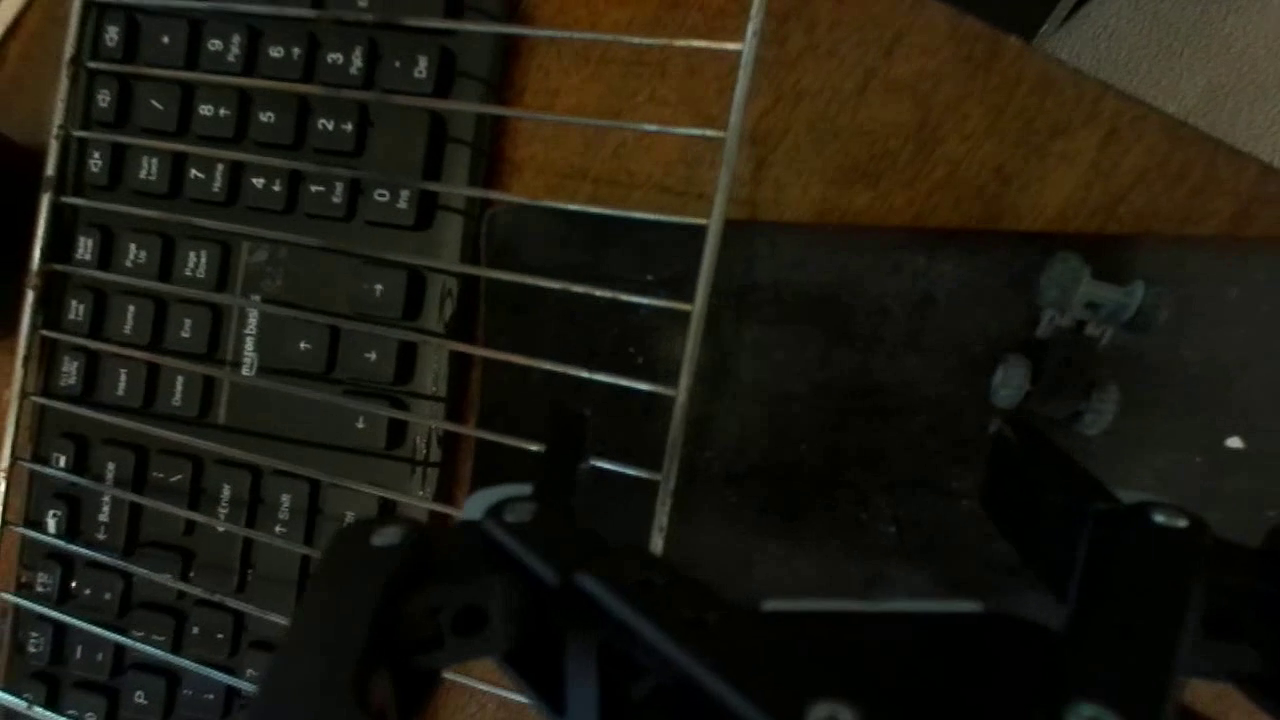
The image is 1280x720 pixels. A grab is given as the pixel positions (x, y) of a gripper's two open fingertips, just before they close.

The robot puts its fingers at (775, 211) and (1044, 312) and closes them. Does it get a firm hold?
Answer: No

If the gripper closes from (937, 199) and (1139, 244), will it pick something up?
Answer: No

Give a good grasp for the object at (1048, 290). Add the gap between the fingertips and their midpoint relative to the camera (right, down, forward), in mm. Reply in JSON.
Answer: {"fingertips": [[932, 283], [1229, 360]], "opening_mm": 67, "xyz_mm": [102, -10, 174]}

